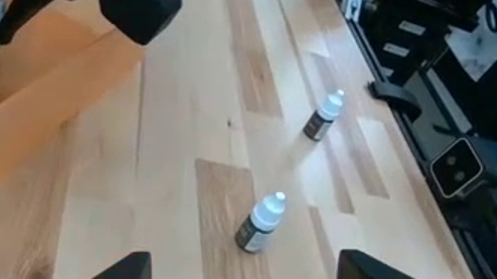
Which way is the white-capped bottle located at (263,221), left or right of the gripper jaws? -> right
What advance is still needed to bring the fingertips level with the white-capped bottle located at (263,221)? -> 0.186 metres
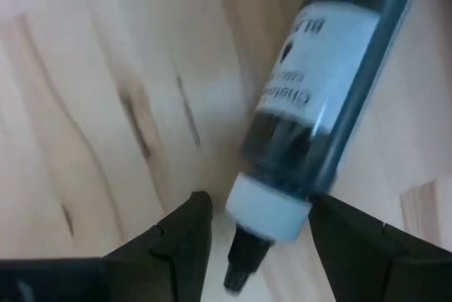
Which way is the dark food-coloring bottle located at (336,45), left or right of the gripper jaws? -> right
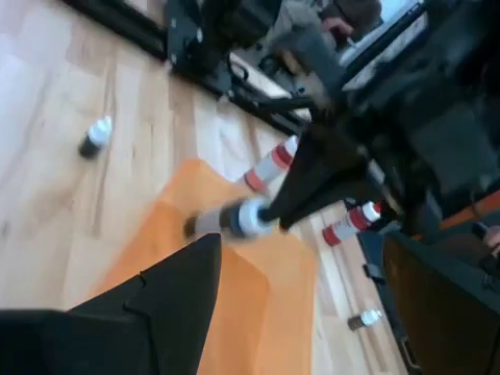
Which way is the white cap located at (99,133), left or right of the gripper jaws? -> left
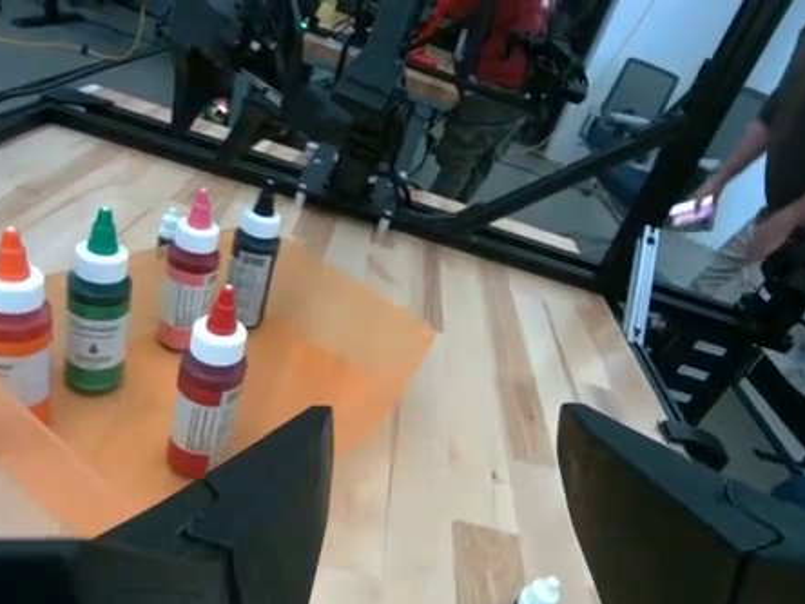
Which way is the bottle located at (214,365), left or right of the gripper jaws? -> left
